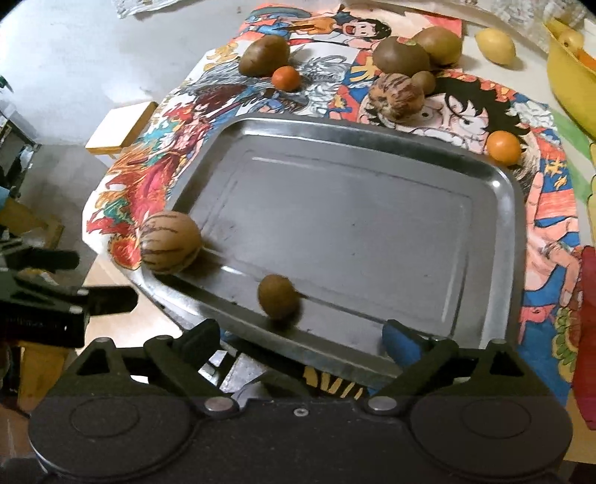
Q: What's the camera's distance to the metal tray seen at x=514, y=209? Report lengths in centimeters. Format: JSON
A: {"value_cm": 17.4}
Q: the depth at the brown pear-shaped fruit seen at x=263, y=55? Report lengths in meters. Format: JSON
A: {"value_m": 0.276}
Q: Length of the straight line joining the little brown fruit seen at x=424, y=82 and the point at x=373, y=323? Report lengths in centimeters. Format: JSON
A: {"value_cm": 24.8}
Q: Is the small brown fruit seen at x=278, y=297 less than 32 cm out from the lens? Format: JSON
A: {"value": true}
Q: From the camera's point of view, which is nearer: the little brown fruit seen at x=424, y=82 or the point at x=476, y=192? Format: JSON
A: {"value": "point at x=476, y=192"}
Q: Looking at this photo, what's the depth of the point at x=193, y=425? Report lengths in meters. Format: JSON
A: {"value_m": 0.046}
